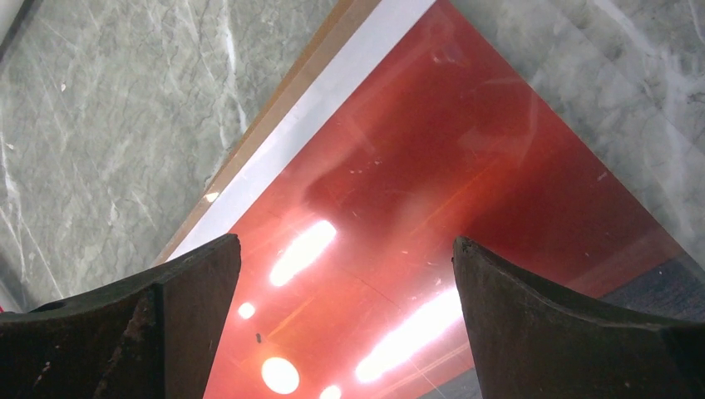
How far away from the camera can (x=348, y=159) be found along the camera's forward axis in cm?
16.6

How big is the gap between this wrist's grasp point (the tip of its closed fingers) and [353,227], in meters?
0.025

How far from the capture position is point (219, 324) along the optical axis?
0.417ft

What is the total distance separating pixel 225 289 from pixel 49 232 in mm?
221

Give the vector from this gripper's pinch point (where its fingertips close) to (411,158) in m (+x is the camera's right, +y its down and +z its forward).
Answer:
(0.028, -0.036, 0.009)

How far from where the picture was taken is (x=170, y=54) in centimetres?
19.4

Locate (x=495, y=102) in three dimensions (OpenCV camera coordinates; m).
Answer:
(0.054, -0.038, 0.143)

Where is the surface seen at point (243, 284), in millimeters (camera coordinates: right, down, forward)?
(-65, 48, 201)

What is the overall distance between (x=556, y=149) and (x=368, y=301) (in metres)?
0.109

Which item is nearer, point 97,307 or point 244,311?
point 97,307

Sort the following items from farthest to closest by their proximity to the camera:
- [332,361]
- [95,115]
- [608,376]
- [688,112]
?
[95,115] → [332,361] → [688,112] → [608,376]

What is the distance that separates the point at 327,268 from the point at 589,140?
0.128 m

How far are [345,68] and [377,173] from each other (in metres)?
0.048

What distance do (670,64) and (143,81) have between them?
246 millimetres

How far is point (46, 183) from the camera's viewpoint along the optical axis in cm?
25.2

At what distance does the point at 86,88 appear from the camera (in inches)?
8.67

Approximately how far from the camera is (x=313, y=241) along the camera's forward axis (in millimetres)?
181

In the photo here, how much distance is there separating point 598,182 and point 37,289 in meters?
0.385

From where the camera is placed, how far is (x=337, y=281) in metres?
0.183

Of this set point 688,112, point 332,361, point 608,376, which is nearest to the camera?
point 608,376

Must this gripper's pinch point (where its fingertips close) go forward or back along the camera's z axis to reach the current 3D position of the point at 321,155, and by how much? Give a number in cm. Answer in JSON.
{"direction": "forward", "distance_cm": 2.1}

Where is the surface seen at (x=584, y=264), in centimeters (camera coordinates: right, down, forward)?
(9.2, 2.7, 14.7)

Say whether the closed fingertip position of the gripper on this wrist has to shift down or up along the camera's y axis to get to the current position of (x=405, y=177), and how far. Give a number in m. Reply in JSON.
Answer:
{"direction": "up", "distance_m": 0.028}

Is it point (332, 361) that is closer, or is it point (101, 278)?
point (332, 361)

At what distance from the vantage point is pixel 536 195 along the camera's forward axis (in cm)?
14.7

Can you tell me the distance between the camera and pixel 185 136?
0.664 feet

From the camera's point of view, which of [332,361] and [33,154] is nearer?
[332,361]
